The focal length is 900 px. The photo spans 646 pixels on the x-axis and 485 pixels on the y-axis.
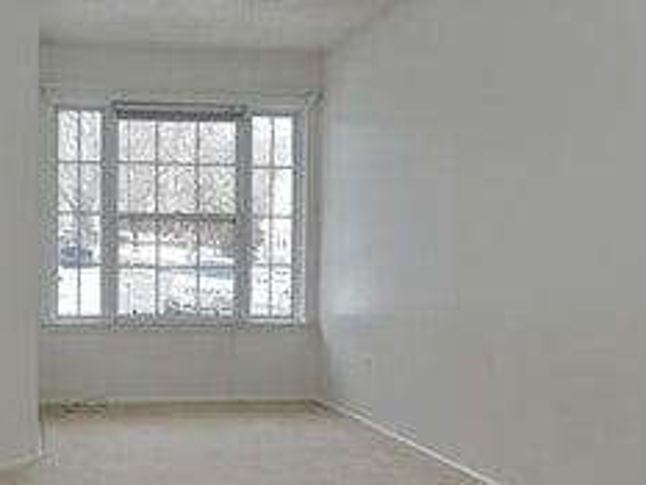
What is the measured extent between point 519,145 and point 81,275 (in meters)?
3.32

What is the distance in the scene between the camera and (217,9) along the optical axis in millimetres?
5468

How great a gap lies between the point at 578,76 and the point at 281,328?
3351 mm

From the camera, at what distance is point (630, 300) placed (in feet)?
11.6

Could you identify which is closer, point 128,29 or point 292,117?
point 128,29

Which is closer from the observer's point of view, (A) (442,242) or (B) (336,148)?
(A) (442,242)

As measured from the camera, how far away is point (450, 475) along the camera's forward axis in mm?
4585

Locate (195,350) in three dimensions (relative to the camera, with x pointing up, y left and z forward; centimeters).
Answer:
(-79, 93, 645)

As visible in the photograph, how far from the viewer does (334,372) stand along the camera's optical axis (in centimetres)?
640

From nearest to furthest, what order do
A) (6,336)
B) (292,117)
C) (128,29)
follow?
(6,336) → (128,29) → (292,117)

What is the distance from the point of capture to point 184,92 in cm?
639

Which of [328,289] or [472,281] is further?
[328,289]

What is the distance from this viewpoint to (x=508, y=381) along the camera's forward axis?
427 centimetres

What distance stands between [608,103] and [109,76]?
3.63 metres

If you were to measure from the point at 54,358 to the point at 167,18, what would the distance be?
2450 millimetres

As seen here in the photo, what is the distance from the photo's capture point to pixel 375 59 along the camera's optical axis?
5.85 m

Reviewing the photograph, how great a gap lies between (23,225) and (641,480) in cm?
292

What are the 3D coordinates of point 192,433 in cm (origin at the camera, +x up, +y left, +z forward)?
(-116, 79, 535)

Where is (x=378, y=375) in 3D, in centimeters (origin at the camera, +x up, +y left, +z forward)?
(-82, -31, 567)

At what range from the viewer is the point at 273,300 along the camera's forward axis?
22.5ft

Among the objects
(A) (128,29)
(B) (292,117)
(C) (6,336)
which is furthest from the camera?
(B) (292,117)

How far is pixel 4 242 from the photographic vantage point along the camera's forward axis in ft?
13.9

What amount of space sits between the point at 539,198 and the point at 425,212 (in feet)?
3.56
